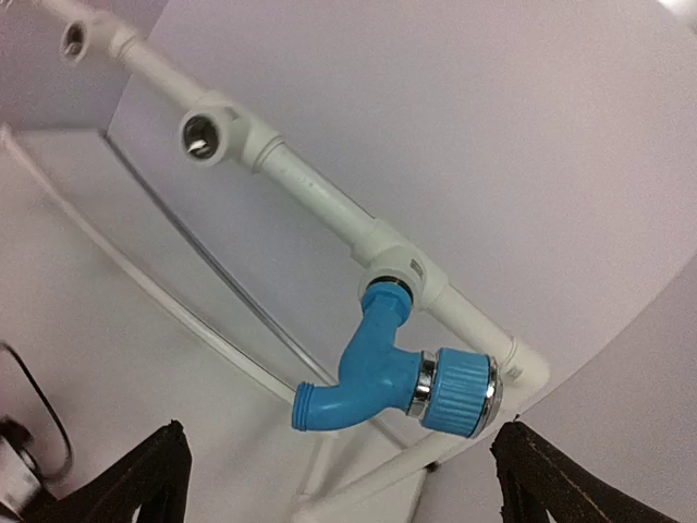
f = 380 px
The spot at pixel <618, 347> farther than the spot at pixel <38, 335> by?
73 mm
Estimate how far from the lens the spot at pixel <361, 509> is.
493 mm
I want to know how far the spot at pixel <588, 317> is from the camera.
513 mm
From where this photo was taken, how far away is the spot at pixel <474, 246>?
564 mm
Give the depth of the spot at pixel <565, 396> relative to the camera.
510 mm
